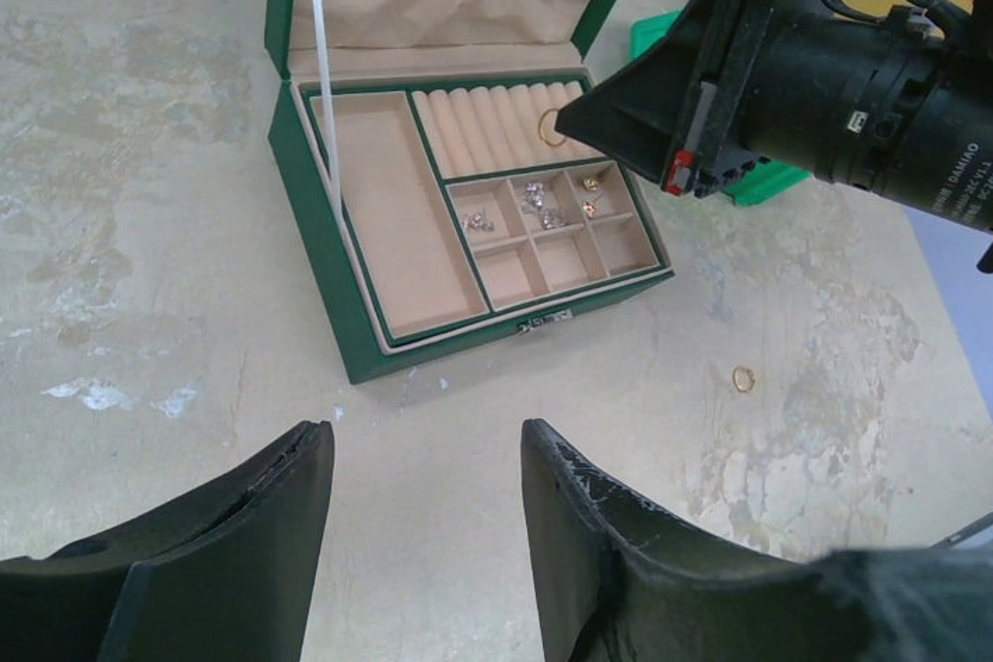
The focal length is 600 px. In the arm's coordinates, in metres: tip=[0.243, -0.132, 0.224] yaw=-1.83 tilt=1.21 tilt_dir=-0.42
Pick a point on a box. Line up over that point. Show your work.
Box: at (490, 238)
Where the gripper would land: (289, 498)
Error right in the image ≈ 0.104 m
Error up in the image ≈ 0.161 m
Image right, in the arm's axes = (cos(yaw), sin(yaw)) = (cos(-1.83), sin(-1.83)) = (-0.256, -0.967)
Image up, in the arm's axes = (-sin(yaw), cos(yaw)) = (0.967, -0.256)
Move = error right · image right + error up · image up = 0.104 · (-0.256, -0.967) + 0.161 · (0.967, -0.256) = (0.129, -0.142) m
Goal = tip + move = (0.243, -0.132) + (0.129, -0.142) = (0.372, -0.274) m
Distance to move = √(0.129² + (-0.142)²) = 0.192 m
Lined up before the move (within 0.02 m)? 0.192 ≥ 0.02, so no
